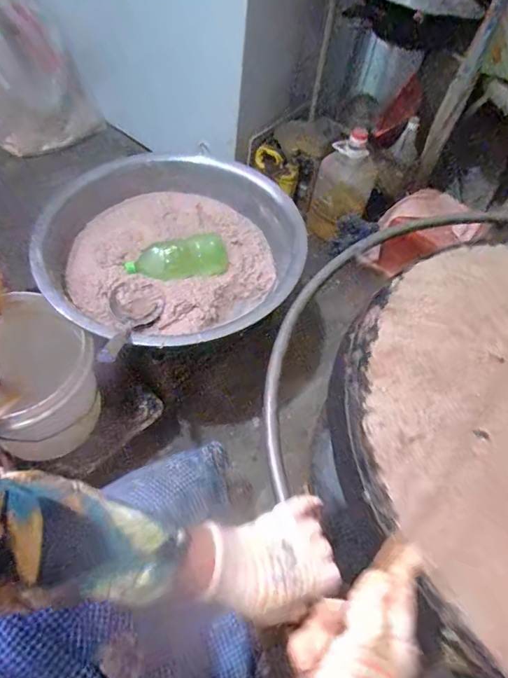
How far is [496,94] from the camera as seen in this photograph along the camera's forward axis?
1.17 metres

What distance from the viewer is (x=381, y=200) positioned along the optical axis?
1.38 m

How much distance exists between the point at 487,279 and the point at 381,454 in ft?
1.11

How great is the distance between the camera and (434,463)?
0.52 m

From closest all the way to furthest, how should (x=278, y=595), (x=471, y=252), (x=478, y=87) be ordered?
(x=278, y=595) < (x=471, y=252) < (x=478, y=87)

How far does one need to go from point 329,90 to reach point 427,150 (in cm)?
36.4

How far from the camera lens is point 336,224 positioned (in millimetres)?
1448

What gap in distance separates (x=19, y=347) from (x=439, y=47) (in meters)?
1.24

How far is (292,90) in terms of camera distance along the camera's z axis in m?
1.35

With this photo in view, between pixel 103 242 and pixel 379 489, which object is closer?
pixel 379 489

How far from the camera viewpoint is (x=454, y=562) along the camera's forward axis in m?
0.46

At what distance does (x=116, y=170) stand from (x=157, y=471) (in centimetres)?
73.3

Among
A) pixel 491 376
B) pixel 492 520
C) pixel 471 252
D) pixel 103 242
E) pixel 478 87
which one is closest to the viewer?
pixel 492 520

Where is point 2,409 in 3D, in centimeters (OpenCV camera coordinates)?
(-40.3, 11.2, 67.2)

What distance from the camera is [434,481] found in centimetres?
50.5

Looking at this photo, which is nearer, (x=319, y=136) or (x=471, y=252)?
(x=471, y=252)

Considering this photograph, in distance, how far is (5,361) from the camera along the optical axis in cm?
91.3

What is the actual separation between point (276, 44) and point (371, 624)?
133.6 cm

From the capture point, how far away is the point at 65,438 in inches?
32.39

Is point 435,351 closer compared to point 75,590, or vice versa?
point 75,590

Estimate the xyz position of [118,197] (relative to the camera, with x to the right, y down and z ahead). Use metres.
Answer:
(-0.340, -0.352, 1.074)

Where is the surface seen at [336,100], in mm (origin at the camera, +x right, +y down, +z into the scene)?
(258, -767, 1450)

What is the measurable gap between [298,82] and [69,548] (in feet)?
4.52
